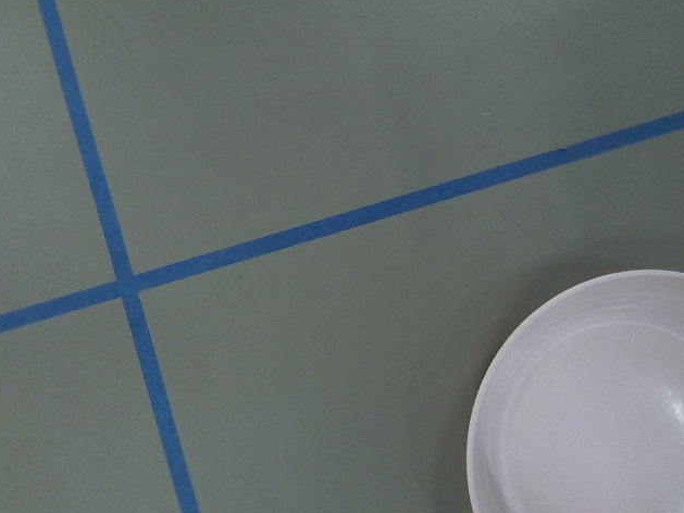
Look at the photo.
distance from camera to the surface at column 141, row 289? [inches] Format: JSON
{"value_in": 11.6}
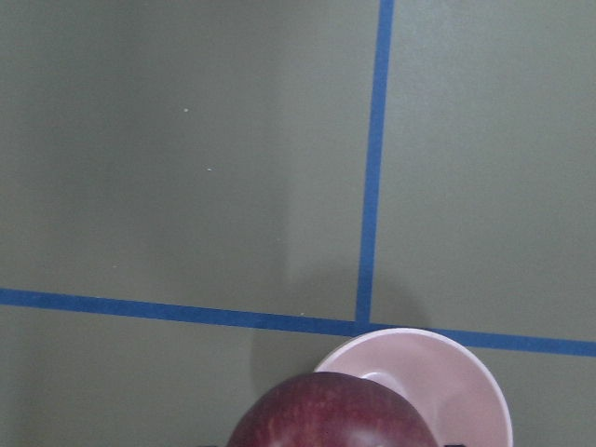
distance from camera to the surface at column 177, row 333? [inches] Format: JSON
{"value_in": 10.5}
